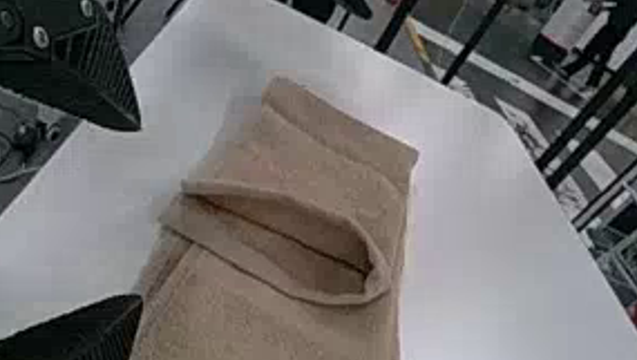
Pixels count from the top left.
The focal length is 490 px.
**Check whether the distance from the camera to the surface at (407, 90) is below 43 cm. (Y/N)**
N

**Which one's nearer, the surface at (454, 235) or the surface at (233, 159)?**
surface at (233, 159)

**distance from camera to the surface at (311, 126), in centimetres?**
48.9

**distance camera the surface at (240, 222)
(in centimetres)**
34.5

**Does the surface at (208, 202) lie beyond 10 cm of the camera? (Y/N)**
Y

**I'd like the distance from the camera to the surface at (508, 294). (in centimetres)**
45.9

